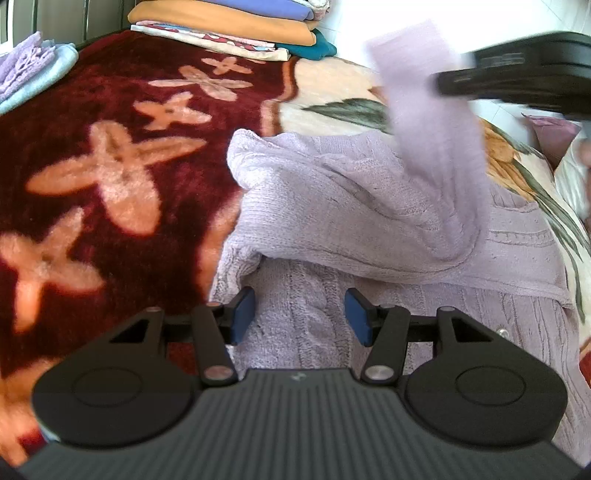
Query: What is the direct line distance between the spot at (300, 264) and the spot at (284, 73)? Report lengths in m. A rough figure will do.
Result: about 0.48 metres
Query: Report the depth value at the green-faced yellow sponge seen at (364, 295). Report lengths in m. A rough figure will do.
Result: not in view
